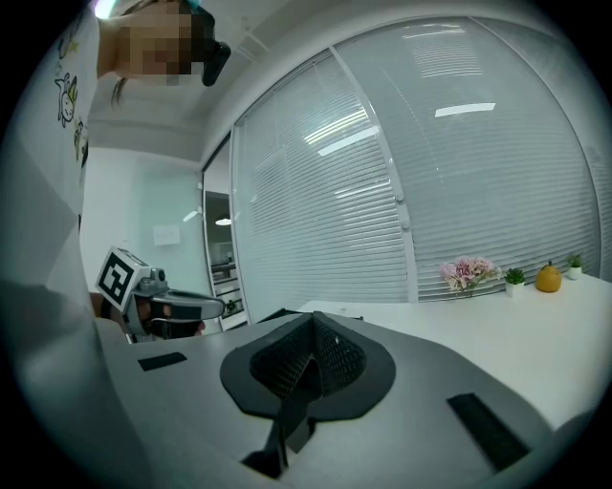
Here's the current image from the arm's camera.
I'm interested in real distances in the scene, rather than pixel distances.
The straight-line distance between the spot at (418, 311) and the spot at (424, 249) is 0.209 metres.
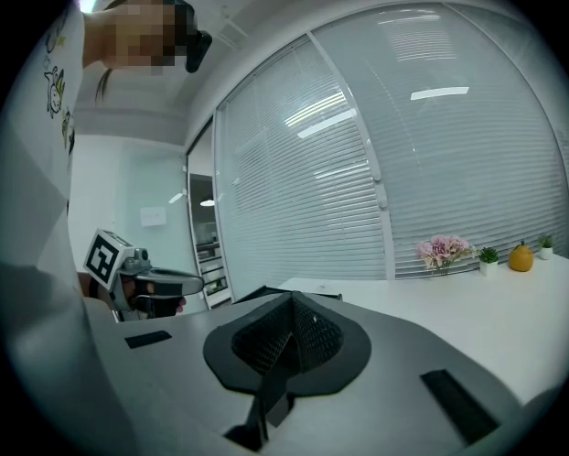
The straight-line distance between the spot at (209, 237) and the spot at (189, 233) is 0.497 metres.
